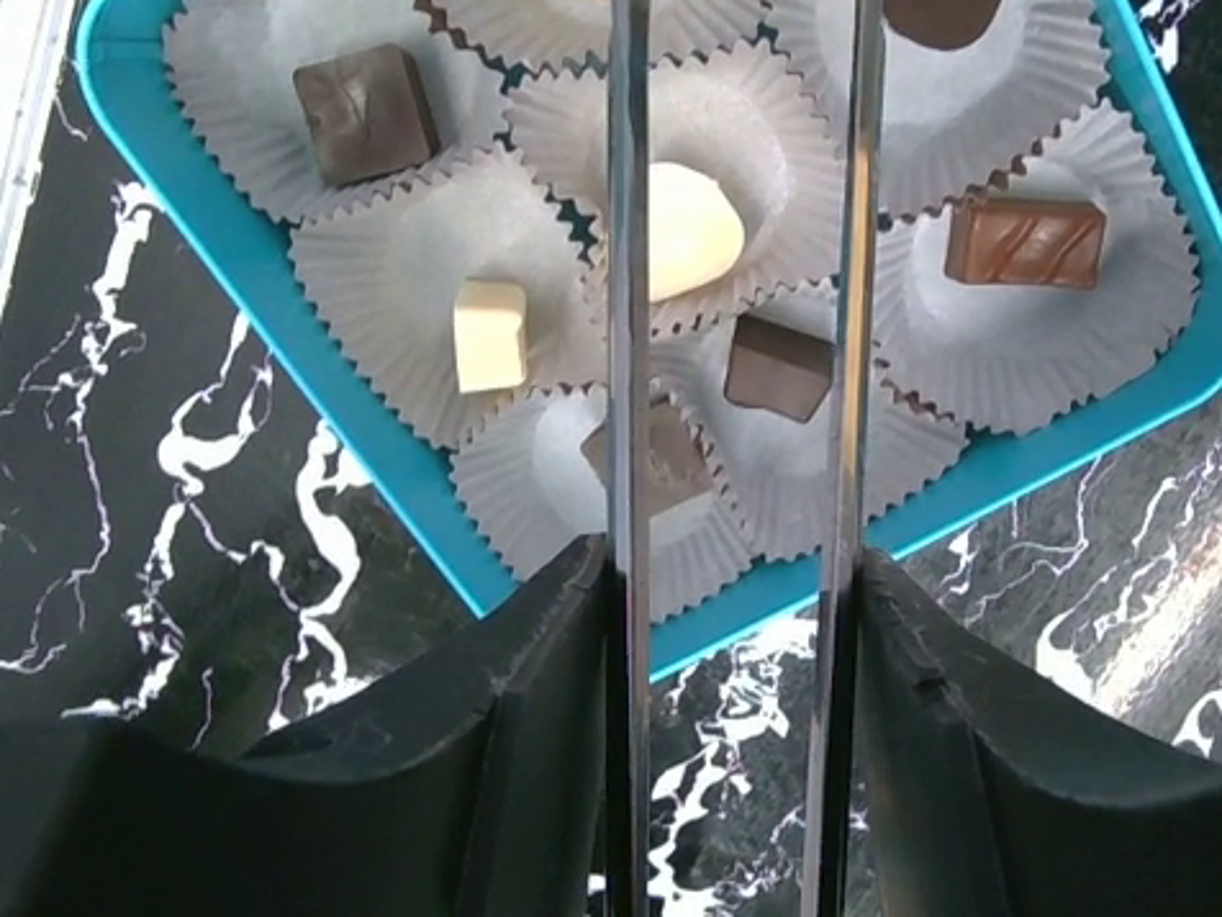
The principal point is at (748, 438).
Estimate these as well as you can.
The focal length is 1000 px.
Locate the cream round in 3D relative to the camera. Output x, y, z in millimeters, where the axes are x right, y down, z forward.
(-14, -48, 232)
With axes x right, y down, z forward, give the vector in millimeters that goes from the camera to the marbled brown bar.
(67, -47, 239)
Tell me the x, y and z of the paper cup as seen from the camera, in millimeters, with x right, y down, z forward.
(64, -18, 252)
